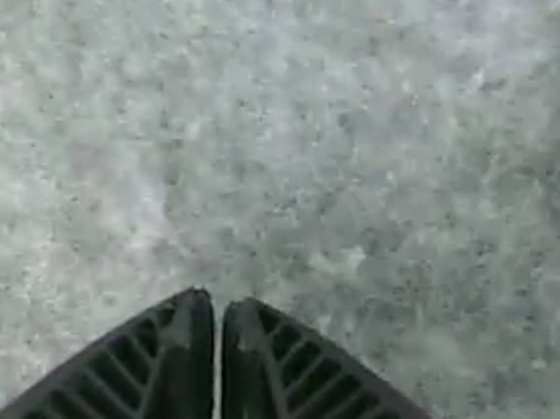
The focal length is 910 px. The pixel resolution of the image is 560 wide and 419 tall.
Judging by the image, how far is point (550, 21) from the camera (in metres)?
0.142

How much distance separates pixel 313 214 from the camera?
0.140 meters

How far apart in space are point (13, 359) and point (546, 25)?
0.320 ft

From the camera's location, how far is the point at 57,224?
0.464 ft

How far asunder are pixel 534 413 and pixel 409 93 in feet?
0.170

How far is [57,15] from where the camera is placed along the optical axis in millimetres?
144

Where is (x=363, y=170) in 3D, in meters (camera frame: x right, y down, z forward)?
(0.013, -0.006, 0.140)

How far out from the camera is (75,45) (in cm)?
14.3

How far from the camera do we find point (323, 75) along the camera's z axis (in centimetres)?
14.2

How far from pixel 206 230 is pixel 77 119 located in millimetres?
27

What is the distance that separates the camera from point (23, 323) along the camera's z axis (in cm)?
14.0

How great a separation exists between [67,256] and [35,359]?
0.016 meters

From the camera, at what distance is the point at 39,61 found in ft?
0.470

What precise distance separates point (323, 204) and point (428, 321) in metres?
0.024

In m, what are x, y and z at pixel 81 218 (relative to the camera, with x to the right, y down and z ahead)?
(-0.031, 0.001, 0.141)

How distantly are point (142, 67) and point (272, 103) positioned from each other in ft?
0.071

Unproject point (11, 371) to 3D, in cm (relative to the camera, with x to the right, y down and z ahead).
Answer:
(-4.1, 2.5, 14.0)

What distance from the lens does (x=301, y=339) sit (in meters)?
0.116
